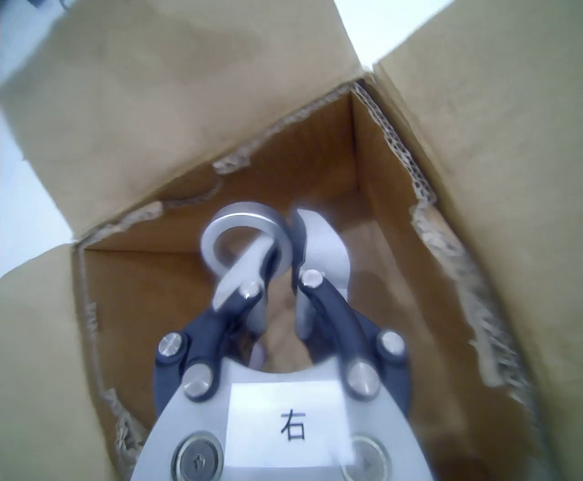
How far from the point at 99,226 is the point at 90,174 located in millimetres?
39

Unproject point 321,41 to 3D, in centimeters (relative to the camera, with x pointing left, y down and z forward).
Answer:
(-1.7, -8.8, 9.5)

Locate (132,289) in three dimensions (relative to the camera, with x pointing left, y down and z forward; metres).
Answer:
(0.137, 0.050, 0.193)

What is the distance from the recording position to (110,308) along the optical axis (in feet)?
0.561

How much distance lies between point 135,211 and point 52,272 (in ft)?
0.299

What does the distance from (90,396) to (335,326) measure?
7.17 inches

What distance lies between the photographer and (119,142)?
0.130 metres

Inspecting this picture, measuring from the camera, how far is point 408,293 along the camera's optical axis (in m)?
0.214

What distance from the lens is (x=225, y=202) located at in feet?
0.561

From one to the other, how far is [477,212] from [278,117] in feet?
0.315

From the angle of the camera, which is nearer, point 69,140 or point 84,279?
point 69,140

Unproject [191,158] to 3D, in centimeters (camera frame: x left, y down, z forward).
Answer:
(5.4, -4.3, 12.6)

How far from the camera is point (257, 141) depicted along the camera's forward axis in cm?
11.9

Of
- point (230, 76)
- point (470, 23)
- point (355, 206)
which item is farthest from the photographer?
point (355, 206)

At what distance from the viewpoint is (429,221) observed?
88 millimetres

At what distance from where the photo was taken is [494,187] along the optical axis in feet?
0.231

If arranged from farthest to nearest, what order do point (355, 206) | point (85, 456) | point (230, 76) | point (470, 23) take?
point (355, 206) → point (85, 456) → point (230, 76) → point (470, 23)

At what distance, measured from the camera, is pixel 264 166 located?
5.60 inches

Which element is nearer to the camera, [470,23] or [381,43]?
[470,23]

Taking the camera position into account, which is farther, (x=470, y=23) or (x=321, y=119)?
(x=321, y=119)

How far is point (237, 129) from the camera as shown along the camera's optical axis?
0.379 ft

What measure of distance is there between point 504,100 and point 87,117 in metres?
0.207

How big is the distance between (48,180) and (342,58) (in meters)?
0.210
